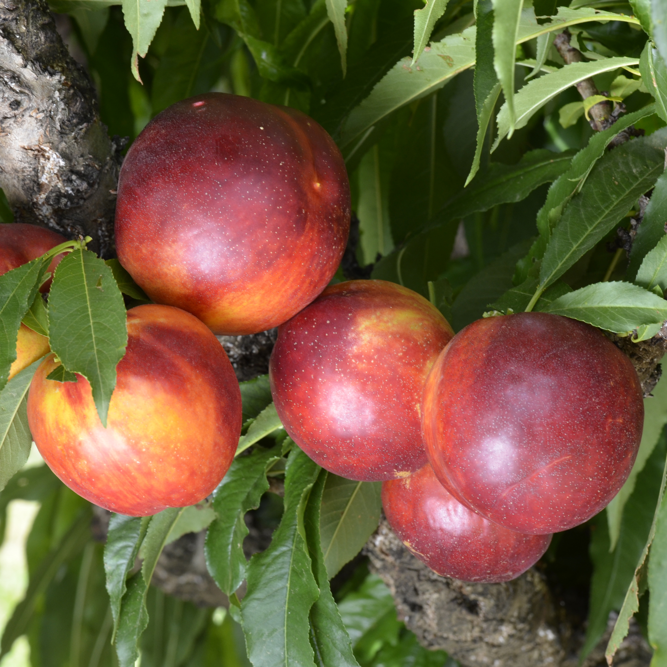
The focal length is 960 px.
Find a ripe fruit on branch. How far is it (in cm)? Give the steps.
Location: (233, 211)
Edge pixels: (151, 121), (311, 299)
Span in the image = √((311 − 151)² + (299 − 121)²) = 239 px
Physical span ≈ 7.0 cm
Depth = focal length × physical span / span in the image = 960 × 7.0 / 239 = 28.1 cm
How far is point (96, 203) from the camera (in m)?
0.32
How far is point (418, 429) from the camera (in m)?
0.29
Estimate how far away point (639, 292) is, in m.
0.26
